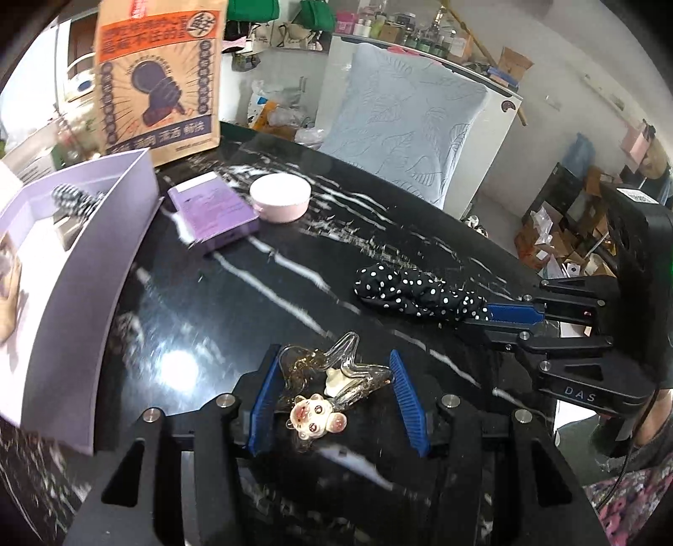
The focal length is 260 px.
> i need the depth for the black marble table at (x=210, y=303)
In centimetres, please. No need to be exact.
15 cm
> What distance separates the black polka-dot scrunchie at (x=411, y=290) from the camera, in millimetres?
157 mm
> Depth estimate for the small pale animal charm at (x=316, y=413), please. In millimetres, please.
92 mm
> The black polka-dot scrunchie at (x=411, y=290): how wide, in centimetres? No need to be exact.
3 cm
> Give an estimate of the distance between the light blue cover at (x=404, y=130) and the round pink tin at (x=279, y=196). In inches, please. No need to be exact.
26 in
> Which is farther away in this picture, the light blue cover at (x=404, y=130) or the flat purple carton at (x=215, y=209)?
The light blue cover
